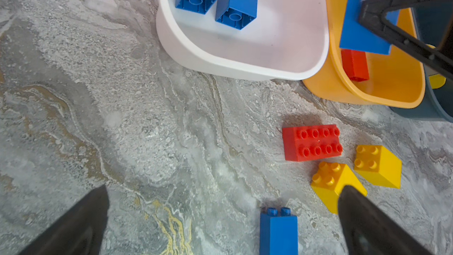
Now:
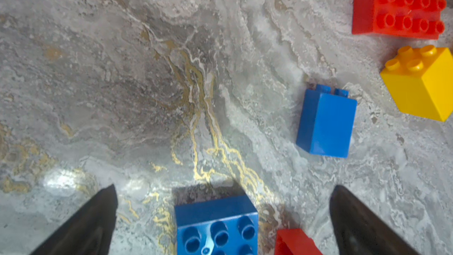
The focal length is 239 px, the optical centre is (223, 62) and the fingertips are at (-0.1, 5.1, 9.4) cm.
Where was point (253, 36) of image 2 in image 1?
[217, 180]
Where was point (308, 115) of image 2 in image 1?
[264, 237]
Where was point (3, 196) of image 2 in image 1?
out of view
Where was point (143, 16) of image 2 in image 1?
[136, 186]
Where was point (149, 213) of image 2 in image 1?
out of view
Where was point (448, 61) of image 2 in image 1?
[349, 173]
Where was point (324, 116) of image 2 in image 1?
[276, 236]
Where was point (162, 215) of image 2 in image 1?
out of view
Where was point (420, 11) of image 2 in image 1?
[325, 139]
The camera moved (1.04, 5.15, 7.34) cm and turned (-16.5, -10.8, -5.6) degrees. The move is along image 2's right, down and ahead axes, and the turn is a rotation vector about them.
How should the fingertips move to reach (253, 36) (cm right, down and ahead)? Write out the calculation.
In image 1: (217, 180)
Lens distortion: small, but non-square pixels can throw off triangulation
Estimated depth ≈ 15.8 cm
Right of the camera = (x − centre x) × depth ÷ focal length = (253 − 223) × 15.8 ÷ 239 = 2.0 cm
Down from the camera = (y − centre y) × depth ÷ focal length = (36 − 62) × 15.8 ÷ 239 = -1.7 cm
Offset = (right, down, depth) − fingertips = (2.0, -1.7, 15.8) − (-0.1, 5.1, 9.4) = (2.1, -6.8, 6.4) cm
Between the fingers? no
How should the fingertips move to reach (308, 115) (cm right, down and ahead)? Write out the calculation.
In image 1: (264, 237)
Lens distortion: small, but non-square pixels can throw off triangulation
Estimated depth ≈ 16.3 cm
Right of the camera ≈ 5.8 cm
Down from the camera ≈ 3.4 cm
Offset = (right, down, depth) − fingertips = (5.8, 3.4, 16.3) − (-0.1, 5.1, 9.4) = (5.9, -1.7, 6.9) cm
Between the fingers? no
